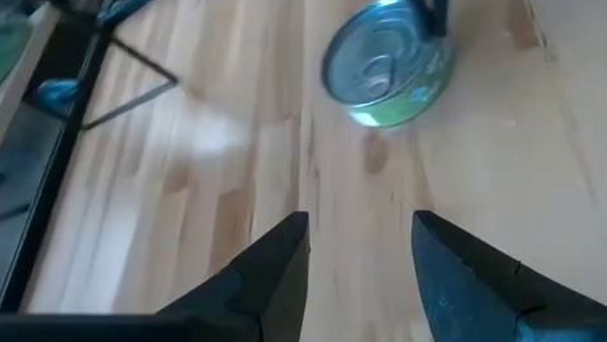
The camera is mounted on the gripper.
**I'd like the distance from the camera to pixel (372, 174). Reply in plain English.**
Its depth is about 273 millimetres.

**Based on this photo, what's the distance between pixel (294, 298) and pixel (31, 200)? Reply in plain English.**
About 601 millimetres apart.

**At what distance from the camera does pixel (294, 298) appear? Reply in plain English.**
Around 81 millimetres.

**depth of pixel (101, 13) relative to pixel (445, 73), how much more
Reply in plain English.**
461 millimetres farther.

**Pixel (357, 91) nearer to the lens than pixel (500, 257)?**
No.

**260 millimetres — is pixel (31, 200) closer than that to the camera?**
No.

